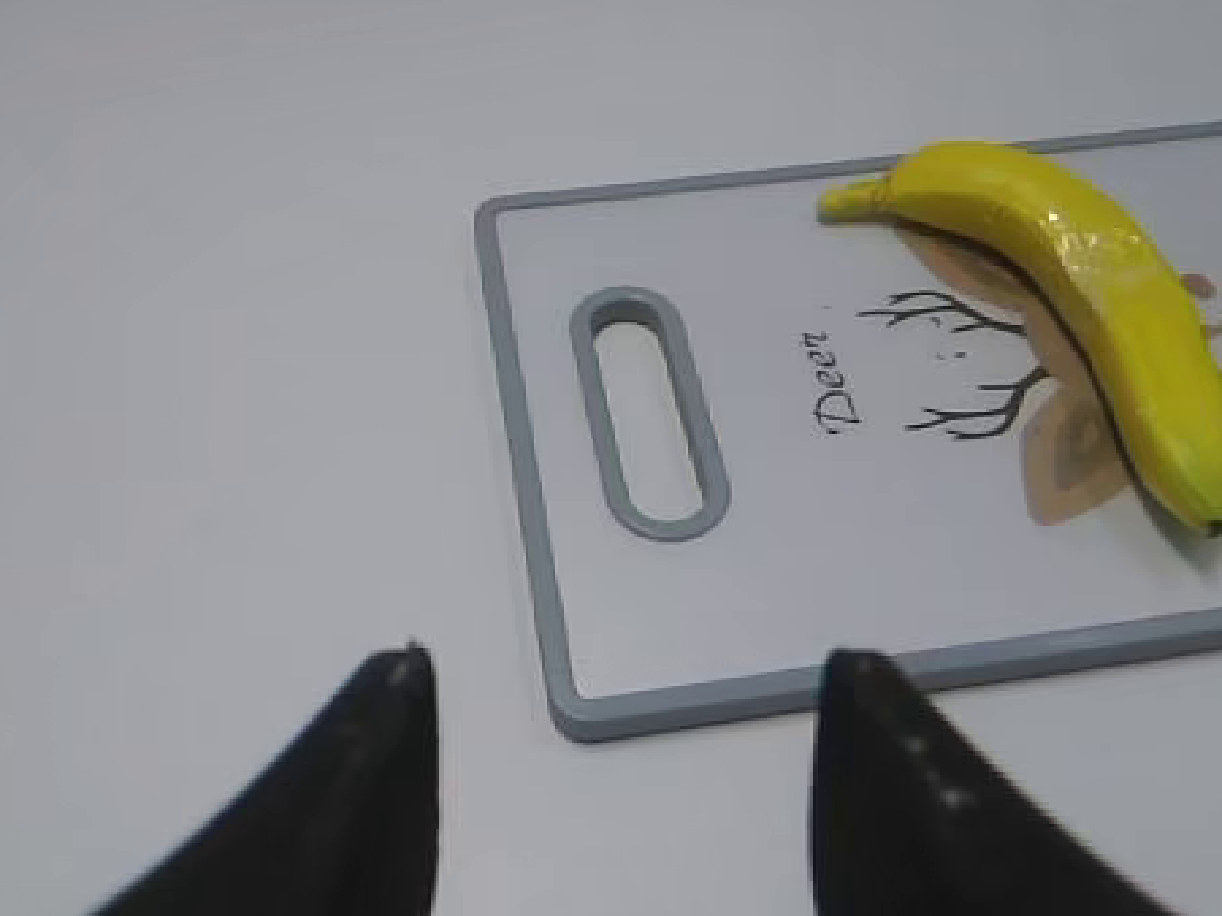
20 mm of clearance, enough for the handle located at column 613, row 304?
Answer:
no
